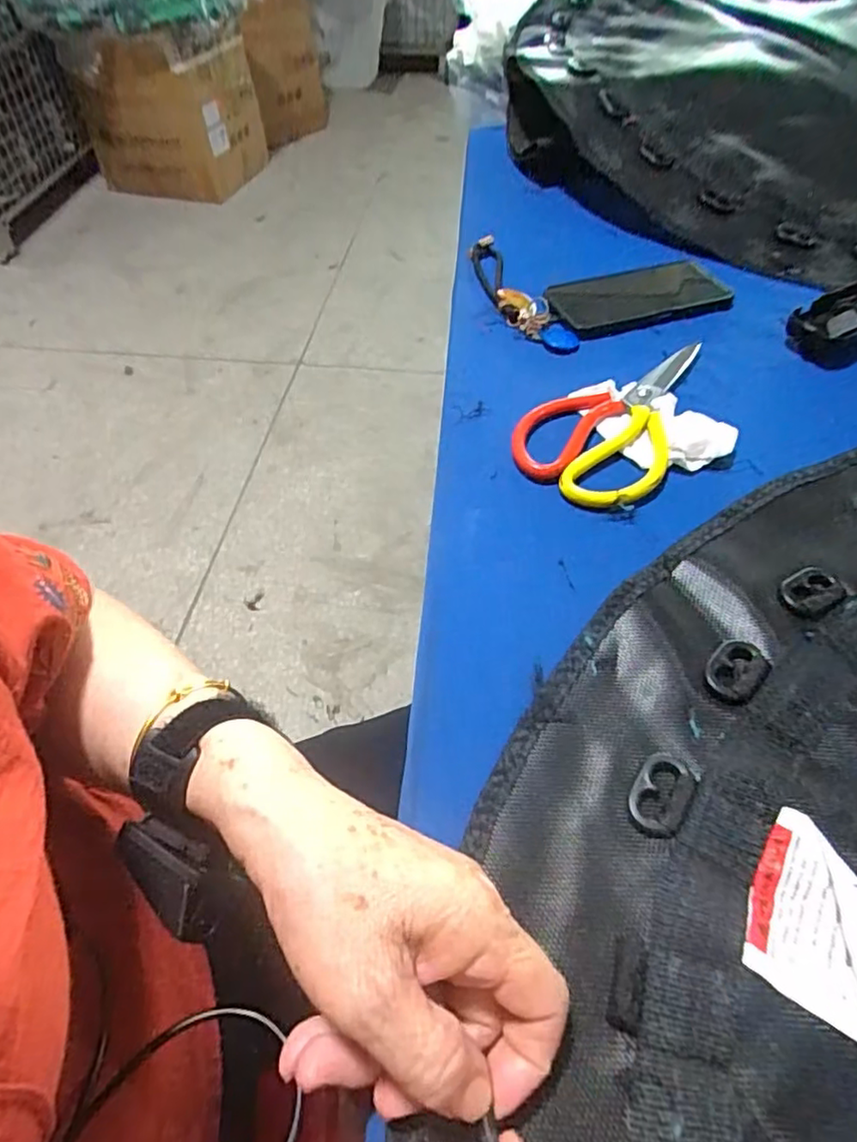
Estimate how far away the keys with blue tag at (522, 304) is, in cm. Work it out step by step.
Edge pixels: (473, 244), (566, 354)
Actual span parallel to the image plane ≈ 13.8 cm
Span in pixels = √((566 − 473)² + (354 − 244)²) = 144 px
Focal length ≈ 620 px
Distance from the camera = focal length × actual span / span in pixels = 620 × 13.8 / 144 = 59.4 cm
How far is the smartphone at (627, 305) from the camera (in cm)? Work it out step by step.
Edge pixels: (556, 318), (723, 284)
Actual span parallel to the image plane ≈ 15.9 cm
Span in pixels = √((723 − 556)² + (318 − 284)²) = 170 px
Distance from the camera = focal length × actual span / span in pixels = 620 × 15.9 / 170 = 58.0 cm
